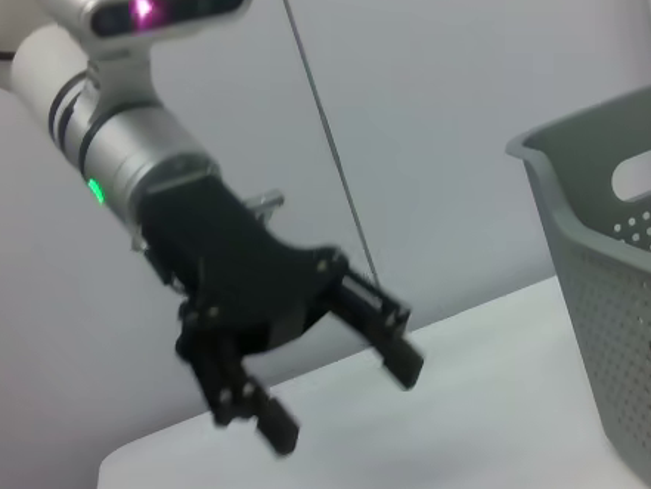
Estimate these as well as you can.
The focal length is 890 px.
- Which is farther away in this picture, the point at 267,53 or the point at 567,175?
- the point at 267,53
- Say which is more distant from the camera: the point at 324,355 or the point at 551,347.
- the point at 324,355
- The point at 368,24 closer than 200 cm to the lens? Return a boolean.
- true
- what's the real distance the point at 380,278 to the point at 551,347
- 19.5 cm
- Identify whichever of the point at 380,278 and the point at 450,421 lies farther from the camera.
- the point at 380,278
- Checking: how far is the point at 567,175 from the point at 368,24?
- 31.1 cm
